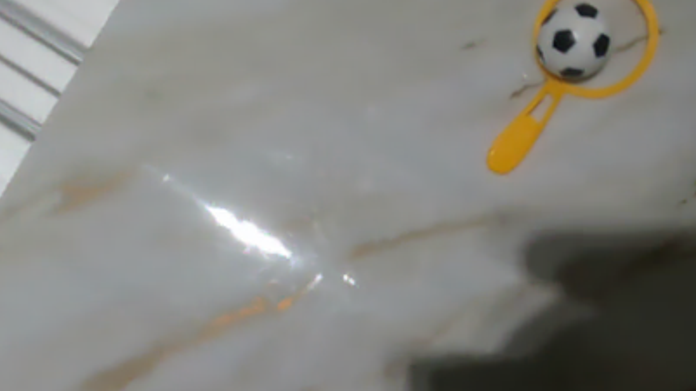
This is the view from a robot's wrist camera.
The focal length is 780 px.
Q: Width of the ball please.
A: 1.3 inches
